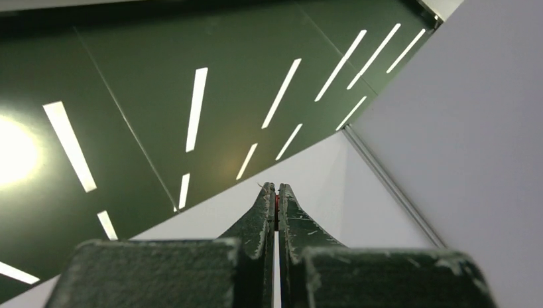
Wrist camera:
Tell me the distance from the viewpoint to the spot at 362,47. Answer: Around 179.2 cm.
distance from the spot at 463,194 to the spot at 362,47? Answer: Around 125.6 cm.
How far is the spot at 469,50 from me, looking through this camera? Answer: Around 67.6 cm.
